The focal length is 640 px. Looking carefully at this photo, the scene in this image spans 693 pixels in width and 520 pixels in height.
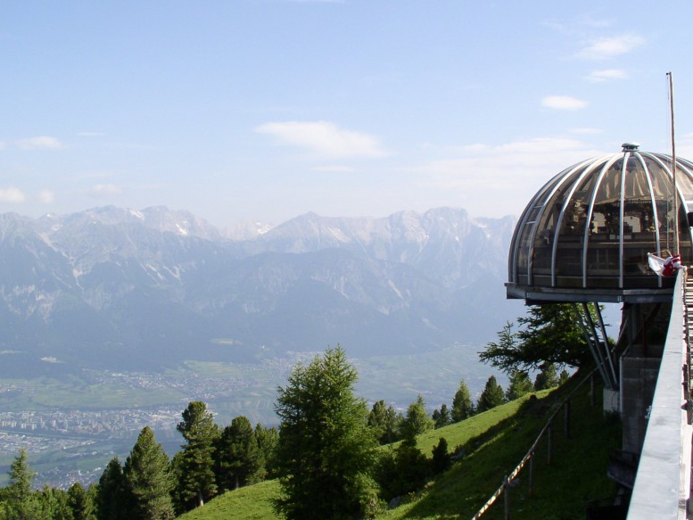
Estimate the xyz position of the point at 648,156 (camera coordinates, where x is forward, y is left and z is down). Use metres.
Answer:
(22.33, -10.72, -3.67)

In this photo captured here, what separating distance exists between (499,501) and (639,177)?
11.3 m

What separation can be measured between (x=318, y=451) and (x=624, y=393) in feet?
47.5

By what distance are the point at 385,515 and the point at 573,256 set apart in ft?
38.1

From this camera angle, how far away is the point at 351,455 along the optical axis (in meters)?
27.3

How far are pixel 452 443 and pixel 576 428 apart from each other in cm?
2281

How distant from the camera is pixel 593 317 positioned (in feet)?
78.3

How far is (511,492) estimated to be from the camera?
19.3m

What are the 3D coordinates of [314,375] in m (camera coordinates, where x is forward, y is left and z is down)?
(28.91, 1.42, 5.17)

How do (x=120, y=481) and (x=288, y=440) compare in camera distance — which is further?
(x=120, y=481)

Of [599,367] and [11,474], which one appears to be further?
[11,474]

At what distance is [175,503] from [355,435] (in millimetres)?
51593

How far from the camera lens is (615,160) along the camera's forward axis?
72.7 feet

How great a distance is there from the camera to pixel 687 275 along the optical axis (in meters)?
19.5

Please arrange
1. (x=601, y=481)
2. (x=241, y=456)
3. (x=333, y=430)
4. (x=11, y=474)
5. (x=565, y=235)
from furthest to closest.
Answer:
(x=241, y=456) → (x=11, y=474) → (x=333, y=430) → (x=565, y=235) → (x=601, y=481)

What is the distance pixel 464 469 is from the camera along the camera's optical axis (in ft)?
95.2

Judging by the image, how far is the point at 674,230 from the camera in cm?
1945

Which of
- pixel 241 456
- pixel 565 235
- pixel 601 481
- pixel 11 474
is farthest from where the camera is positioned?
pixel 241 456

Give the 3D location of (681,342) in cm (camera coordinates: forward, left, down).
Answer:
(663, -349, 85)

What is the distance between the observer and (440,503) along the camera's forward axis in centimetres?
2215

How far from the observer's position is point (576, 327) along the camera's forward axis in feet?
129

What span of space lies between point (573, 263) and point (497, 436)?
62.0ft

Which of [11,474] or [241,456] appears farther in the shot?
[241,456]
